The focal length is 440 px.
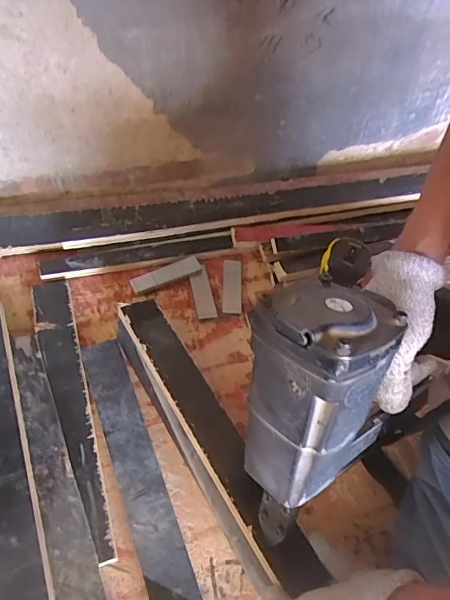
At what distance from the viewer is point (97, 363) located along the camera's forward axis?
529 millimetres

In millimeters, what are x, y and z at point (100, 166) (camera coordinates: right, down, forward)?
(-195, -206, 756)

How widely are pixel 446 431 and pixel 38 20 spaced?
2.087 feet

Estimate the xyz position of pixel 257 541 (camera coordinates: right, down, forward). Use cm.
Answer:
(3.0, 22.6, 38.4)

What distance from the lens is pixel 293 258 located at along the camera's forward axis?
66.0 cm

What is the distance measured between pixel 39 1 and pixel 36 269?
30.8 centimetres

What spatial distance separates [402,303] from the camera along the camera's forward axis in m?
0.322

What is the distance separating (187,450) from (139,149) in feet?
1.618

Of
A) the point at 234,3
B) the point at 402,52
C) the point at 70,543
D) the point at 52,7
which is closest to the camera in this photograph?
the point at 70,543

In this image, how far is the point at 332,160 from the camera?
906 mm

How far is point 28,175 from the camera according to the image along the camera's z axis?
738 mm

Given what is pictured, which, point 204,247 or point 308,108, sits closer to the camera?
point 204,247

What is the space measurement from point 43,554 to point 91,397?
0.177 m

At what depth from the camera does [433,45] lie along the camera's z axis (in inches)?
31.49

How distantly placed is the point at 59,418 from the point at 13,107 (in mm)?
415

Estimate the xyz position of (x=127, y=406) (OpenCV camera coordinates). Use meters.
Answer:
(-0.112, 0.126, 0.507)

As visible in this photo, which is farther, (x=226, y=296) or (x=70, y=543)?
(x=226, y=296)

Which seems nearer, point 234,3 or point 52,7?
point 52,7

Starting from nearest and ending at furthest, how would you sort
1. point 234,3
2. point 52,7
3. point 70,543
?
1. point 70,543
2. point 52,7
3. point 234,3

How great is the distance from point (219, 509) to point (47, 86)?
58.0 centimetres

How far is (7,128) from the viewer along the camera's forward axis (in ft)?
2.183

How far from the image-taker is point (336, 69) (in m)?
0.767

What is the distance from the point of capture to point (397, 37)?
2.513 feet
